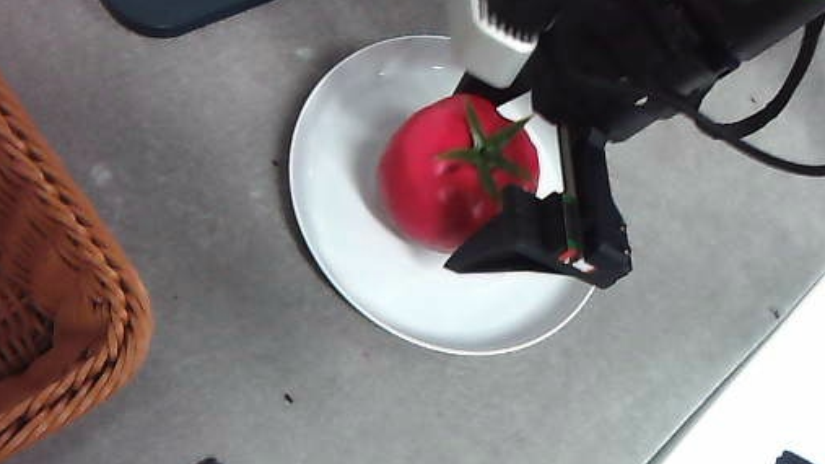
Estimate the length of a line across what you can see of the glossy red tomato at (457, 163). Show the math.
Actual size ≈ 8.1 cm
Edge pixels: (388, 214), (514, 123)
Apparent size = √((514 − 388)² + (214 − 123)²) = 155 px
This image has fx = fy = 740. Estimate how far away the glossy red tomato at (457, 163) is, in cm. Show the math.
Depth = focal length × actual size ÷ apparent size = 740 × 8.1 ÷ 155 = 38.7 cm
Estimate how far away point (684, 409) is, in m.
0.450
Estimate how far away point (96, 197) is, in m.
0.349
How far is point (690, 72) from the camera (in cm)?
27.4
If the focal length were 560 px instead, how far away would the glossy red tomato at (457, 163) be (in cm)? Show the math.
Depth = focal length × actual size ÷ apparent size = 560 × 8.1 ÷ 155 = 29.3 cm
